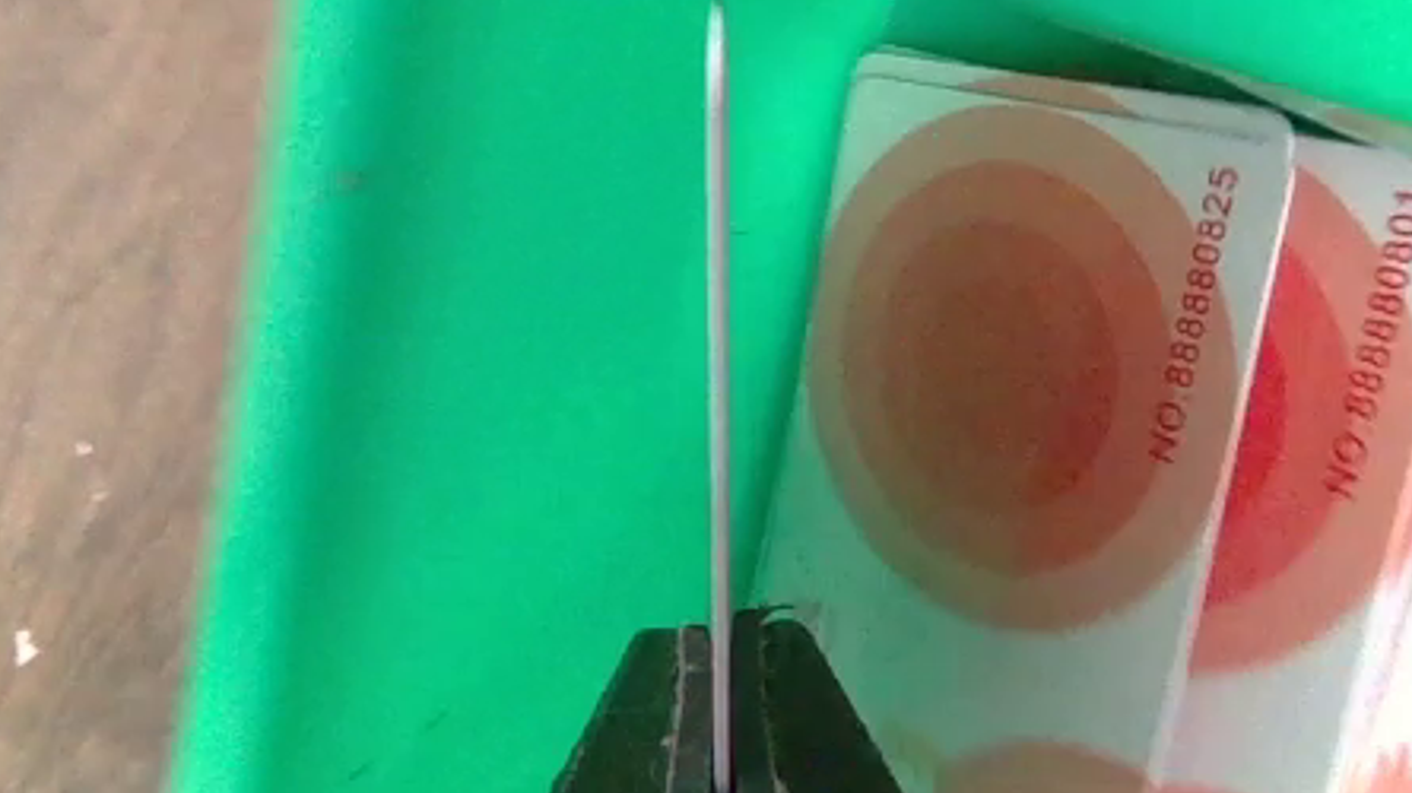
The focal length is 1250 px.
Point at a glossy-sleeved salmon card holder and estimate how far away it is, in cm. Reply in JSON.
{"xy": [1045, 264], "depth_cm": 11.7}
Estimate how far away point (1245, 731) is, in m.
0.109
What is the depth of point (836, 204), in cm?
12.9
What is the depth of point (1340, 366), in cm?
10.3
